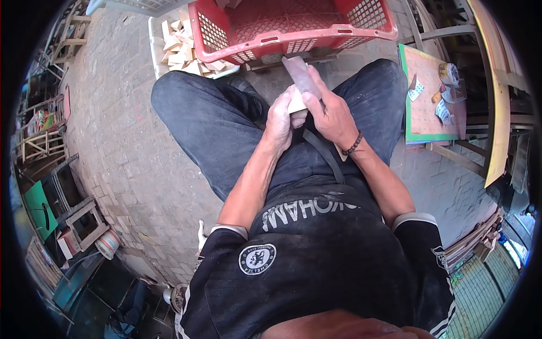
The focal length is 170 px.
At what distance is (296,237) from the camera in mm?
252

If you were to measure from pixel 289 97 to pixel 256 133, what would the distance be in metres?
0.114

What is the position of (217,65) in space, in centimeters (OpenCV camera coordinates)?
(-21.4, -38.6, 53.1)

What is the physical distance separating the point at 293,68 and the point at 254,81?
1.560ft

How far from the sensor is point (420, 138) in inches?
20.98

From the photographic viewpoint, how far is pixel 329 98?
27.6cm

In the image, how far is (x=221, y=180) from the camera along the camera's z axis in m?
0.371

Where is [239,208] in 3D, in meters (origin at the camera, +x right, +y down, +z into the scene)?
(-0.073, 0.076, 0.337)

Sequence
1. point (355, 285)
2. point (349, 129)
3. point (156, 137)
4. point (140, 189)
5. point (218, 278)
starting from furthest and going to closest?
point (140, 189) > point (156, 137) > point (349, 129) > point (218, 278) > point (355, 285)

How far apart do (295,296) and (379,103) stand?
426 millimetres

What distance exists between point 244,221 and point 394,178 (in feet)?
1.076

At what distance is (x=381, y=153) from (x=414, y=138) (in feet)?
1.127

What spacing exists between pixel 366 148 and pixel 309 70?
18.2cm

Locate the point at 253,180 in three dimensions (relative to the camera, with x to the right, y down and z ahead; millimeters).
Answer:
(-43, 18, 334)

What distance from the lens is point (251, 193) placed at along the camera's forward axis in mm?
338

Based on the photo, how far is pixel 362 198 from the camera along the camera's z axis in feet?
0.985

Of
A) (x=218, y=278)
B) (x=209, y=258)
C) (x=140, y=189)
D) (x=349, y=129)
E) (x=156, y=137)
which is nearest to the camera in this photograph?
(x=218, y=278)

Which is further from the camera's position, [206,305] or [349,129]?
[349,129]

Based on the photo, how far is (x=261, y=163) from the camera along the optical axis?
1.070 feet

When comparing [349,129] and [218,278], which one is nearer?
[218,278]

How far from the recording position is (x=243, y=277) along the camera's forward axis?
0.202 meters

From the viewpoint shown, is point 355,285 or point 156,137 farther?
point 156,137

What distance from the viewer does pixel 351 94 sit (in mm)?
394
